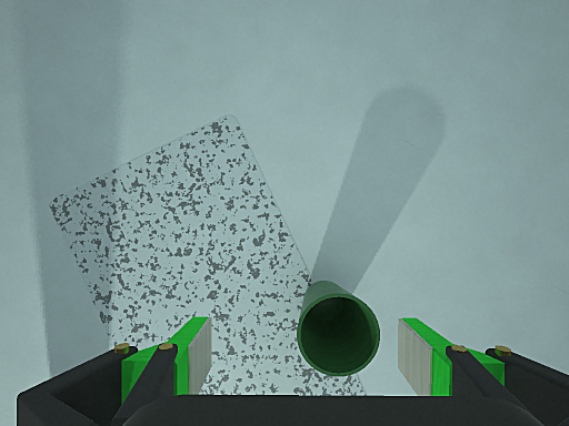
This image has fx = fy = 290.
Q1. For alignment with point (315, 84), how much vertical motion in the tool frame does the gripper need?
A1. up: 20.7 cm

Q2. how far forward along the approach axis is the cup relative to the finger tips
A2. 16.3 cm

Q3. Is point (136, 322) at a distance of less than 35 cm from the tips of the gripper fingers?
A3. yes

